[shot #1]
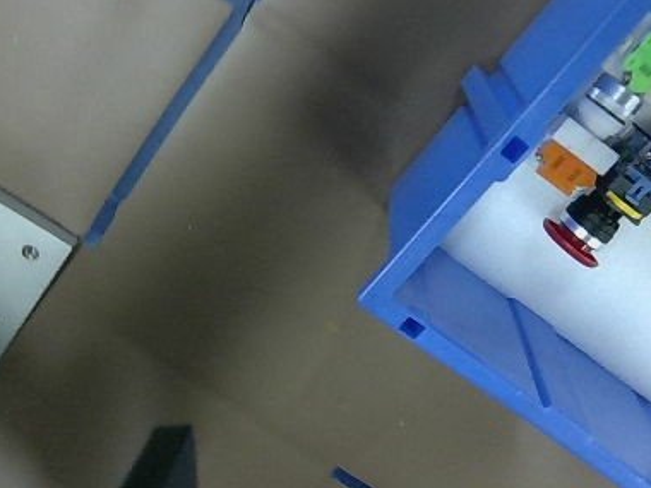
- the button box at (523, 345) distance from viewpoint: 437 millimeters.
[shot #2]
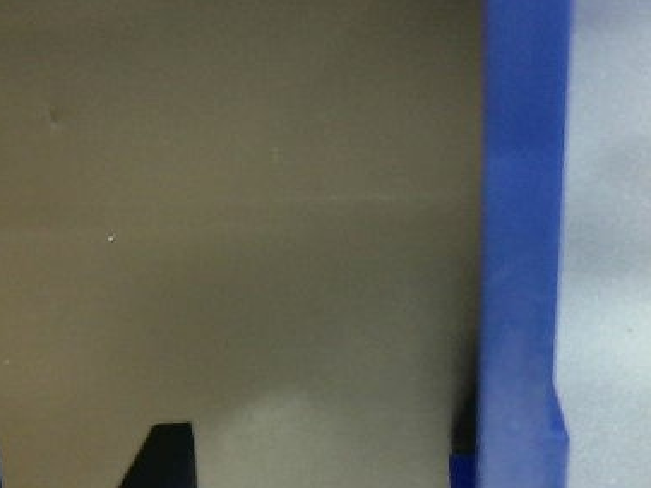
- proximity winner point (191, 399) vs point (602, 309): Point (602, 309).
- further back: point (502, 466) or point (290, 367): Point (290, 367).
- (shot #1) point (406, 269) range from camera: 356 millimeters.
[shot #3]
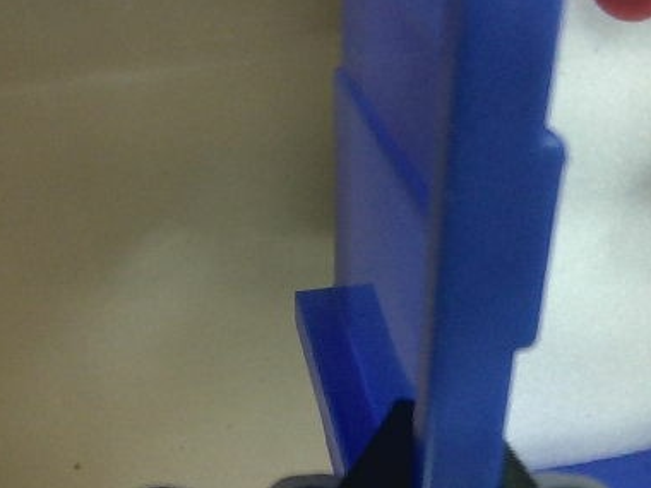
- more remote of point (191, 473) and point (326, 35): Point (191, 473).
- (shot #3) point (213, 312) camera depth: 319 millimeters.
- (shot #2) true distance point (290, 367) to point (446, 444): 60 millimeters.
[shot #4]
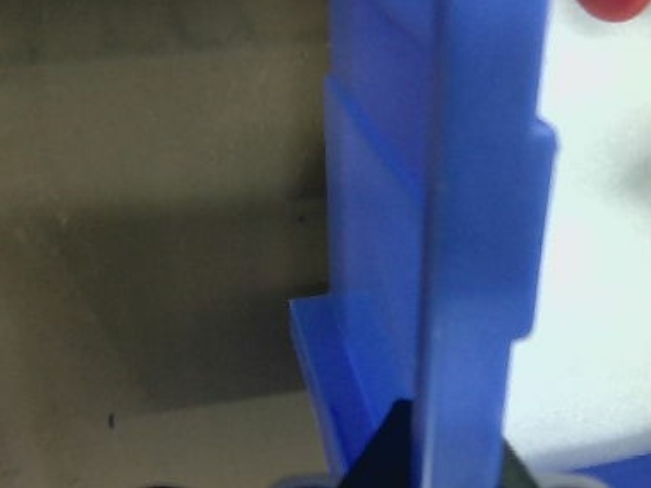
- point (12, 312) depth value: 252 millimeters.
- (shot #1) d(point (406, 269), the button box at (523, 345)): 117 millimeters.
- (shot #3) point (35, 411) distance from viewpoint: 345 millimeters.
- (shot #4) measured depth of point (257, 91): 235 millimeters.
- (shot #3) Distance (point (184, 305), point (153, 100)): 85 millimeters.
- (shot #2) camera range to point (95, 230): 268 millimeters.
